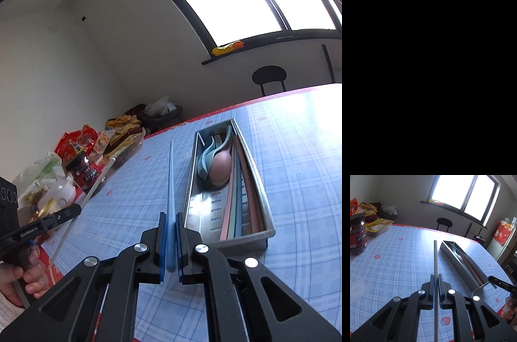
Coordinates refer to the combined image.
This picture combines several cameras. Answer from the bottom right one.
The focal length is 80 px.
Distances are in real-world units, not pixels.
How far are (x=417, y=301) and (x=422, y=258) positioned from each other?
0.24m

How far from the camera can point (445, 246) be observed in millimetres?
353

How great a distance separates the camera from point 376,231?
27.7 centimetres

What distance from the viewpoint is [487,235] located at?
5.326 ft

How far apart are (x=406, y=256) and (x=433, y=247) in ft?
0.47

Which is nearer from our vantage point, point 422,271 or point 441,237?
point 422,271

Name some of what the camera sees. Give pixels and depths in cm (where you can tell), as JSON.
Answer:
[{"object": "dark-lidded jar", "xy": [355, 234]}, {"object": "table", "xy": [390, 254], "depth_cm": 26.1}, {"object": "grey chopstick", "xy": [435, 258], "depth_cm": 15.5}]

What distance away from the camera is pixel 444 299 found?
0.242 ft

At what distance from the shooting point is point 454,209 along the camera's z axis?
123.3 centimetres

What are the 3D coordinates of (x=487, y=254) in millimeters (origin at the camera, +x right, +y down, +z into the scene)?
(471, -31, 575)

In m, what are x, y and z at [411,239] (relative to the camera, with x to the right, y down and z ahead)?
(-0.111, -0.098, 0.388)

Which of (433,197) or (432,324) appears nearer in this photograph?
(432,324)

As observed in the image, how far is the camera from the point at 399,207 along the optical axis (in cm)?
93.6

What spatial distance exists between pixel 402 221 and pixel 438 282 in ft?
4.16

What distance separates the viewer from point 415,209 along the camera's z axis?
3.362ft

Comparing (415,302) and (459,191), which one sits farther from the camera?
(459,191)

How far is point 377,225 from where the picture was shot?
31.3cm

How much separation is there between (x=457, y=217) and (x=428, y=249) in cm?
122.1
